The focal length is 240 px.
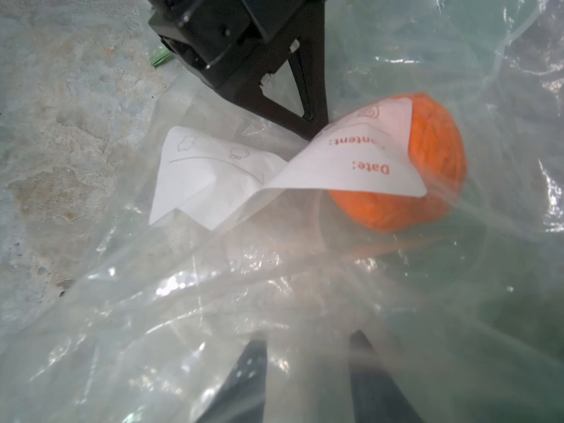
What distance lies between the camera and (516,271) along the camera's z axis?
0.125 metres

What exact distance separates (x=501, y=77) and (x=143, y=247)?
285mm

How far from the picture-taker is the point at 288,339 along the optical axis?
130 mm

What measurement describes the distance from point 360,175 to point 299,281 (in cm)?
7.8

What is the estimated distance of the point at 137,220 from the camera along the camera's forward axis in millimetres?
169

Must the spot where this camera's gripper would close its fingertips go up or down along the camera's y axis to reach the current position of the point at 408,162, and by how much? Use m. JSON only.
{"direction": "up", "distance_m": 0.068}

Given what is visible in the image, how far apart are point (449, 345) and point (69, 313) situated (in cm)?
21.4

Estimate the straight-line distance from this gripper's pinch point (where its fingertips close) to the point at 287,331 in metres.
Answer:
0.038

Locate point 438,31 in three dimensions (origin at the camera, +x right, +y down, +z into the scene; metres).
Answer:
(0.134, -0.143, 0.190)

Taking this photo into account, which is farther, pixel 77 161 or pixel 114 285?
pixel 77 161

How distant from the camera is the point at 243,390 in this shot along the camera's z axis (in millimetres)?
68

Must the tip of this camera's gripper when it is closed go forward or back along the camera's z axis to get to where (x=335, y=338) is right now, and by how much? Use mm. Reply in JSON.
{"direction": "forward", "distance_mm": 32}

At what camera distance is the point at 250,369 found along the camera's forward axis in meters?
0.075

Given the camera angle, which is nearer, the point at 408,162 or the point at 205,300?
the point at 408,162

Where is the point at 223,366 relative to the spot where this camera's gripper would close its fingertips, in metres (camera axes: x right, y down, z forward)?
(-0.040, 0.027, 0.034)

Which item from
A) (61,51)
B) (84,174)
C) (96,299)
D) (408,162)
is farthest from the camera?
(61,51)

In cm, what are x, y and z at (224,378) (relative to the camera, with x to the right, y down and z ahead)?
(-2.9, 8.1, 12.8)

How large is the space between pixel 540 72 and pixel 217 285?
280 millimetres

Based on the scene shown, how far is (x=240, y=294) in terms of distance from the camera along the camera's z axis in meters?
0.142

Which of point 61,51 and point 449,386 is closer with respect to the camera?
point 449,386

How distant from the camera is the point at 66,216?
0.175 metres

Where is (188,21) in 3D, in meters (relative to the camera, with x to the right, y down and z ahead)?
(-0.028, -0.053, 0.073)

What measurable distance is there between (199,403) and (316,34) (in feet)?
0.594

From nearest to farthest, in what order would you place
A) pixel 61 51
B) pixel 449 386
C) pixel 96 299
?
pixel 449 386
pixel 96 299
pixel 61 51

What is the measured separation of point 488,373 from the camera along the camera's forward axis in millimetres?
113

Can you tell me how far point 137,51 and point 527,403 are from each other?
36.1cm

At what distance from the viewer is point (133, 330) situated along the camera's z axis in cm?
14.2
